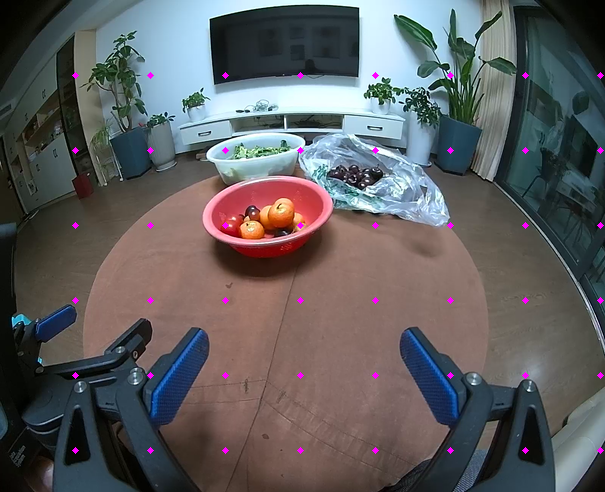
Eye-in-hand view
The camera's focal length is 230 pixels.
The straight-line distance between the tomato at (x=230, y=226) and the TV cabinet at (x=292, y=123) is 194.8 cm.
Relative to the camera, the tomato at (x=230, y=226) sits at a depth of 34.0 cm.
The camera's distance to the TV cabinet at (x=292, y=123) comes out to 194.1 cm.
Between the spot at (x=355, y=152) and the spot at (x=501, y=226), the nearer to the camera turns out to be the spot at (x=355, y=152).
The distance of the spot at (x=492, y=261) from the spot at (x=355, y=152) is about 112.8 cm.
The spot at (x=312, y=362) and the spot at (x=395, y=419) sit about 10.4 cm from each other.
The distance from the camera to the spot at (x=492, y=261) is 98.5 cm.
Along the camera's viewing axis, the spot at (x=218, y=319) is 25.3 cm out.
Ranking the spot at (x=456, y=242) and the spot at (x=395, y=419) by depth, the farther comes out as the spot at (x=456, y=242).
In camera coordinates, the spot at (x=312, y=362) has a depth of 21.3 cm.
